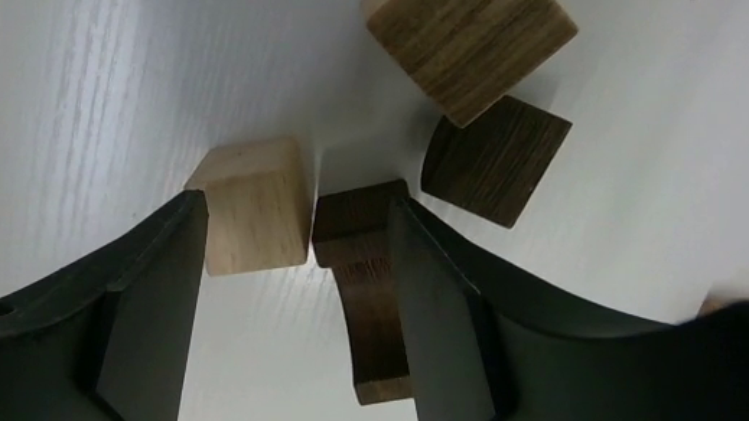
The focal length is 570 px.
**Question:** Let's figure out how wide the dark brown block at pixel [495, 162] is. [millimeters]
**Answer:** The dark brown block at pixel [495, 162]: about 32 mm.

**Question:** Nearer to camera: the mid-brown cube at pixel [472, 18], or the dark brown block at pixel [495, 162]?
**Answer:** The mid-brown cube is the nearer one.

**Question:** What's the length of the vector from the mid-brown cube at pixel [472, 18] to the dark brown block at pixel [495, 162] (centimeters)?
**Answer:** Looks like 6.3 cm.

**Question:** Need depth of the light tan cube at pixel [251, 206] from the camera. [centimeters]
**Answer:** I'd say 15.3 cm.

